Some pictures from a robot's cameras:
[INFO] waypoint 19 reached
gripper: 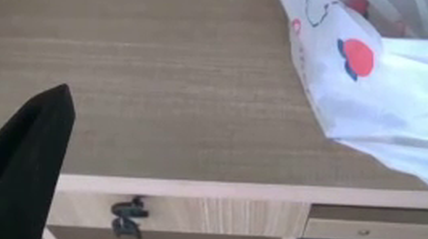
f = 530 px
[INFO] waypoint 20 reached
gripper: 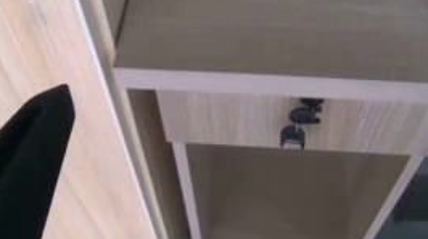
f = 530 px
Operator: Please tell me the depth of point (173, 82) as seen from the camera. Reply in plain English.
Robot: 0.46 meters from the camera.
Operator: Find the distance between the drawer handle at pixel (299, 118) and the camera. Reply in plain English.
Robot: Depth: 0.48 meters.
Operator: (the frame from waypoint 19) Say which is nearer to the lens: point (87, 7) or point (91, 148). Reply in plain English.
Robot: Point (91, 148), I think.
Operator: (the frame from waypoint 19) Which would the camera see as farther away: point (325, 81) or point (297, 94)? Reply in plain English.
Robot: Point (297, 94) is deeper.
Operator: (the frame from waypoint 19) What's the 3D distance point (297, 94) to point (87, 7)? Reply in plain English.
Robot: 0.21 meters or so.
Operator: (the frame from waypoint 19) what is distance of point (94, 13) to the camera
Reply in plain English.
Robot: Approximately 0.49 meters.
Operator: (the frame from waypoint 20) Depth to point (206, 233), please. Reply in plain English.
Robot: About 0.97 meters.
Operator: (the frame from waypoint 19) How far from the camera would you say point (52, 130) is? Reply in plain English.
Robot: I'd say 0.12 meters.
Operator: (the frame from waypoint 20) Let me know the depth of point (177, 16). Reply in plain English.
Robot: Its depth is about 0.49 meters.
